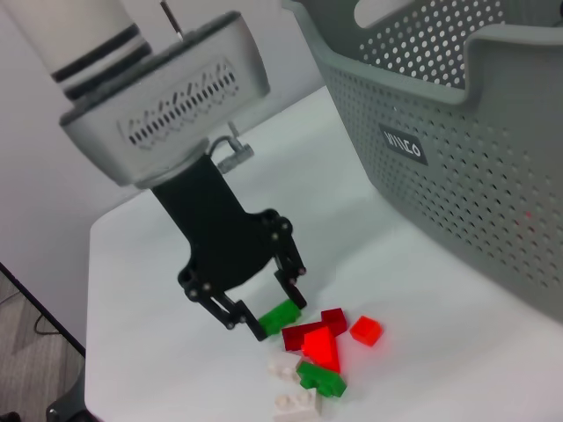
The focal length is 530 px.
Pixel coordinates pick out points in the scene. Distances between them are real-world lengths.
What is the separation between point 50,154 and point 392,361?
576 millimetres

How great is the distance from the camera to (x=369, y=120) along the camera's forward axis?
39.3cm

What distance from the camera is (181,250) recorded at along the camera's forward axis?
597 mm

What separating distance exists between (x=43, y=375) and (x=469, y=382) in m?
1.942

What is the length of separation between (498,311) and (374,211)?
0.167m

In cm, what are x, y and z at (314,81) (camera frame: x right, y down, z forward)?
(4.1, -19.9, 79.9)

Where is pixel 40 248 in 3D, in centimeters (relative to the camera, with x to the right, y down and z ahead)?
(-36.2, 5.0, 79.0)

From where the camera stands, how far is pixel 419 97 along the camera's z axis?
0.948 ft

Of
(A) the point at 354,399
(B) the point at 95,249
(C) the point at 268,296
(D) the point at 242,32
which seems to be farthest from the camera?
(B) the point at 95,249

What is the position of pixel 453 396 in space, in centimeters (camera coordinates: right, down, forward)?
(9.8, 10.7, 31.6)

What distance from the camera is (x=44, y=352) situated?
6.755 feet

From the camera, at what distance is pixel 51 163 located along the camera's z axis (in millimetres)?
741

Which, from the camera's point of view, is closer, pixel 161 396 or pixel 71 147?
pixel 161 396

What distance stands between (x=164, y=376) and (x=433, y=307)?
22.5 cm

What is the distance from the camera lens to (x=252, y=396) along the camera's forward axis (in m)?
0.385

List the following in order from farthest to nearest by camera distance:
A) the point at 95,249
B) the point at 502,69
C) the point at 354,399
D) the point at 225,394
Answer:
the point at 95,249
the point at 225,394
the point at 354,399
the point at 502,69

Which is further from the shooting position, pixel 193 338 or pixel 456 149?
pixel 193 338

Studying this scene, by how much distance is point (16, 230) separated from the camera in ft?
2.527

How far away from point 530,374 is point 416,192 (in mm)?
141

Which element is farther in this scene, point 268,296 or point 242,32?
point 268,296

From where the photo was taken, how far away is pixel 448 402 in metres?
0.315

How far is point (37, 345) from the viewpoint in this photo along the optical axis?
2.129m

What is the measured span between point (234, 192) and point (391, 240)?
0.257m
